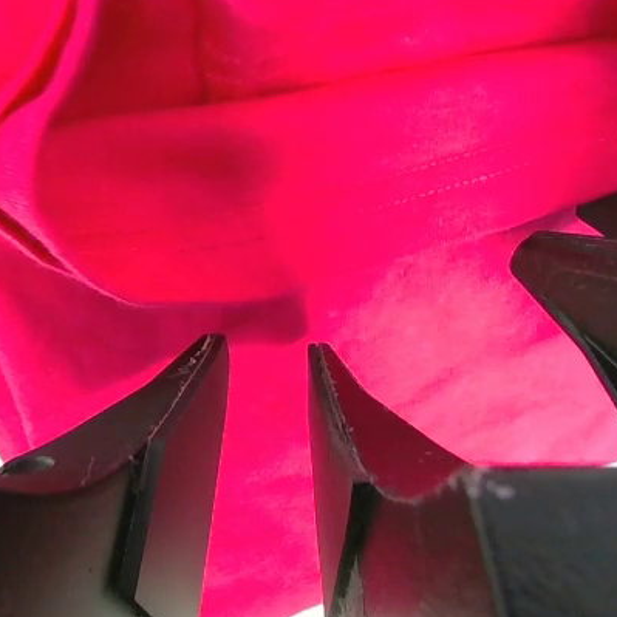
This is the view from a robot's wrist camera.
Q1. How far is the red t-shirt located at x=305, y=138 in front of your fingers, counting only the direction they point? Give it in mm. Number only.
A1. 21

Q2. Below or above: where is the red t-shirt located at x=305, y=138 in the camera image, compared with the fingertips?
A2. above

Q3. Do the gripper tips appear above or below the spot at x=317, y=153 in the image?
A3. below

